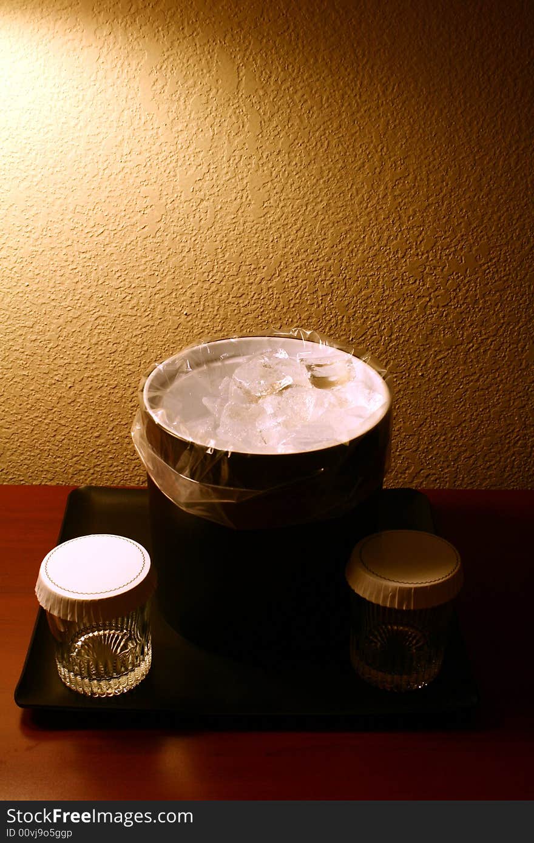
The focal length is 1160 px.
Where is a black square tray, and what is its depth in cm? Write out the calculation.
Location: (231, 678)
Opposite edges: (32, 635), (474, 685)
Size in the image = √((474 - 32)² + (685 - 635)²) = 445 px
Actual size ≈ 32.9 cm
Depth = focal length × actual size / size in the image = 1160 × 32.9 / 445 = 85.8 cm
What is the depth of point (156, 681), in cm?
86.0
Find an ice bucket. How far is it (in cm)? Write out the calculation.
Location: (251, 508)
Opposite edges: (229, 339), (277, 657)
Size in the image = √((277 - 229)² + (657 - 339)²) = 322 px
Actual size ≈ 23.6 cm
Depth = focal length × actual size / size in the image = 1160 × 23.6 / 322 = 85.0 cm
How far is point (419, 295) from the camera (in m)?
1.141
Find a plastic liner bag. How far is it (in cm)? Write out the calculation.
Location: (266, 429)
Opposite edges: (131, 432), (389, 424)
Size in the image = √((389 - 131)² + (432 - 424)²) = 258 px
Actual size ≈ 19.3 cm
Depth = focal length × actual size / size in the image = 1160 × 19.3 / 258 = 86.8 cm
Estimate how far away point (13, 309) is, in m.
1.152
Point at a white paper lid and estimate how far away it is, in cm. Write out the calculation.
Location: (94, 578)
Opposite edges: (36, 588), (153, 569)
Size in the image = √((153 - 36)² + (588 - 569)²) = 119 px
Actual size ≈ 8.6 cm
Depth = focal length × actual size / size in the image = 1160 × 8.6 / 119 = 83.8 cm
